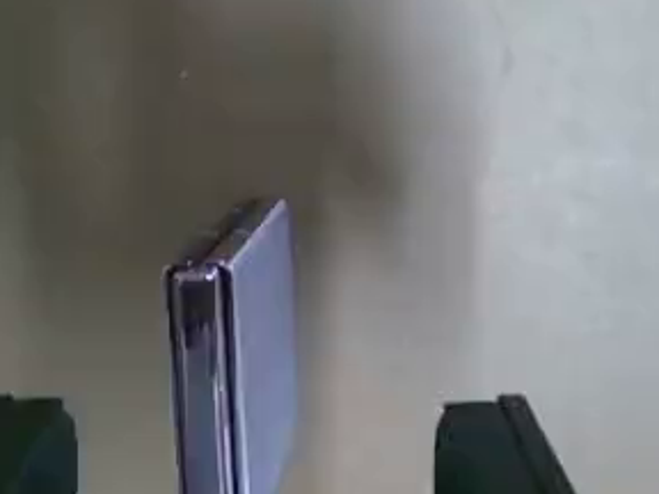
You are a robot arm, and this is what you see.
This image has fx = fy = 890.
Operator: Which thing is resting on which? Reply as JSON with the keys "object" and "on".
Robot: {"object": "slim lavender box-like item", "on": "pale grey-beige surface"}
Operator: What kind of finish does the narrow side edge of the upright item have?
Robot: Shiny and reflective
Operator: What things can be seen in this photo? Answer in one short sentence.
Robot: A slim lavender box-like item, a pale grey-beige surface and two dark gripper jaws are in view.
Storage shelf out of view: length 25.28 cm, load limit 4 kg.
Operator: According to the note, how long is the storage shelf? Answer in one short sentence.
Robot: The storage shelf is 25.28 cm long.
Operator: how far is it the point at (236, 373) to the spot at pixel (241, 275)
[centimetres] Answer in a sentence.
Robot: From the point at (236, 373) to the spot at pixel (241, 275) it is 2.1 centimetres.
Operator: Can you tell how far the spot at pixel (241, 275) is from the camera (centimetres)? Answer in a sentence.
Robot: From the viewpoint of this photo, the spot at pixel (241, 275) is 19.9 centimetres away.
